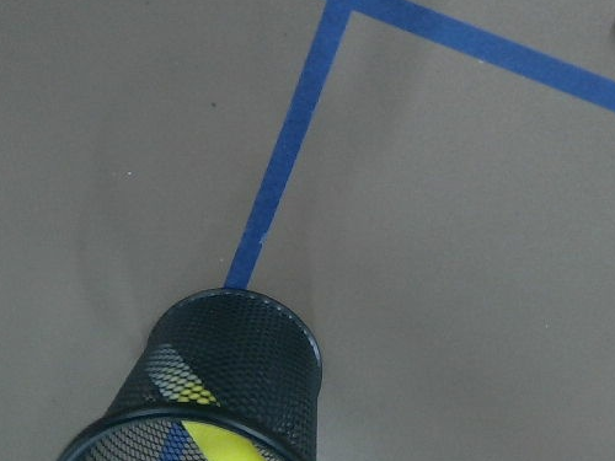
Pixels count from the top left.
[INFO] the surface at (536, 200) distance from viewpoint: 9 inches
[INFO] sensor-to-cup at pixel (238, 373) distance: 8 inches
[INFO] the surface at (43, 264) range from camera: 10 inches
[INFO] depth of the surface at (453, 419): 10 inches
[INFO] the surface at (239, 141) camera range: 9 inches
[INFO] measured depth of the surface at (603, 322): 10 inches
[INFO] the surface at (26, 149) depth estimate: 9 inches
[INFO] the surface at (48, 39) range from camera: 9 inches
